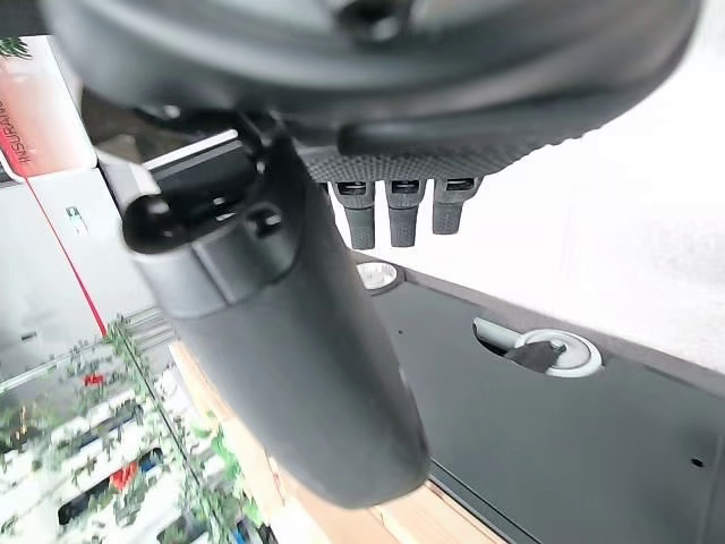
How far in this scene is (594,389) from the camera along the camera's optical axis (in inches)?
21.50

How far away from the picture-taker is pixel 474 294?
31.14 inches

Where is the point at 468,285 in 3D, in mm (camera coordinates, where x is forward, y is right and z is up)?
(791, 250, -4)

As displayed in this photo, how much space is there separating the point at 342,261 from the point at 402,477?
5.2 cm

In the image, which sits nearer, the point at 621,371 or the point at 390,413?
the point at 390,413

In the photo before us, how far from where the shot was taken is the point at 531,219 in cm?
62.5

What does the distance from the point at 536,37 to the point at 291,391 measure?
6.3 cm

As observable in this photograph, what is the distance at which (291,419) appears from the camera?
0.210ft

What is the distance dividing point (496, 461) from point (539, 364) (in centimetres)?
21.9

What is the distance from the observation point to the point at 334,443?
0.068 metres

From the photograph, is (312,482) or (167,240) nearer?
(167,240)

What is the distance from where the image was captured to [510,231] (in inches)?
26.09

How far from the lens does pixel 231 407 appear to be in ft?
0.217

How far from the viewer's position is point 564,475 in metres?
0.436

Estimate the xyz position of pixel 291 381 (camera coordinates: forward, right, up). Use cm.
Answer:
(6.0, -1.2, -1.7)

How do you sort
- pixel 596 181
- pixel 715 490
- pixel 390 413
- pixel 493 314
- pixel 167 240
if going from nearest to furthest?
pixel 167 240 < pixel 390 413 < pixel 715 490 < pixel 596 181 < pixel 493 314

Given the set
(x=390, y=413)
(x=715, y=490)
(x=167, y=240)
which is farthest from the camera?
(x=715, y=490)

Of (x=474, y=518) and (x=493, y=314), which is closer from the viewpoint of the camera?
(x=474, y=518)

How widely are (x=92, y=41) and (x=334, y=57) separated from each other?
29 millimetres

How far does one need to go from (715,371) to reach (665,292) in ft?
0.459

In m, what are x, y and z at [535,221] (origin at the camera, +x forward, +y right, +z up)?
(0.622, 0.317, 0.112)

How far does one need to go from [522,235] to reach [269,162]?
2.229 ft

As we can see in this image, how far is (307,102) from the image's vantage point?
0.163 feet
